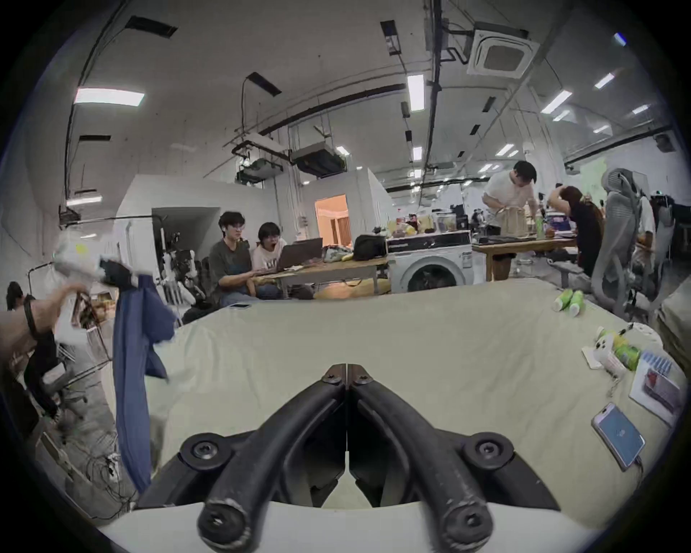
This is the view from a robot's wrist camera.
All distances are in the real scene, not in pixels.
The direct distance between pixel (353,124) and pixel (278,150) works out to 351 cm.
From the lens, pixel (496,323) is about 53 cm away.
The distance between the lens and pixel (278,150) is 428 cm.
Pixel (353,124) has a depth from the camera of 602 cm.
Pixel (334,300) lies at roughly 117 cm from the camera.
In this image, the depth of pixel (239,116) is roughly 433 cm.
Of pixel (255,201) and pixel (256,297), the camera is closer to pixel (256,297).
